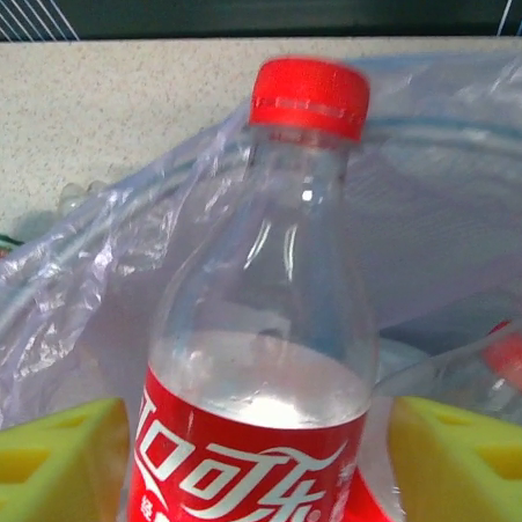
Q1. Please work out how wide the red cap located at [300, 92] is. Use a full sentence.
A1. The span of the red cap located at [300, 92] from edge to edge is 0.7 inches.

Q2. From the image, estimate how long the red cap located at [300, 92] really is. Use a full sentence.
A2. Judging from the image, the red cap located at [300, 92] is about 1.1 inches long.

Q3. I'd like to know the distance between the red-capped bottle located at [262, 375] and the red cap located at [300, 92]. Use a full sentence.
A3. The red-capped bottle located at [262, 375] and the red cap located at [300, 92] sit about 2.7 inches from each other.

